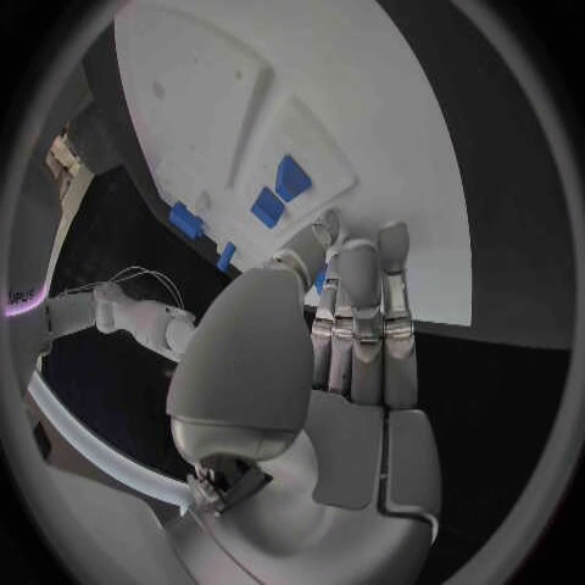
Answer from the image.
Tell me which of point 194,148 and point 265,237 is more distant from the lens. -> point 265,237
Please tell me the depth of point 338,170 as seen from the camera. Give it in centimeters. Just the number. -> 8.1
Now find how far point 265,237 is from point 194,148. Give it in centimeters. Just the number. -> 11.5
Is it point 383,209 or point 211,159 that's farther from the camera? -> point 211,159
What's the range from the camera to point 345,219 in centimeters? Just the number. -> 11.8
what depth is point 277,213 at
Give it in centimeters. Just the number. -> 12.2
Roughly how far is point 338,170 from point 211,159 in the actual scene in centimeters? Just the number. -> 11.1
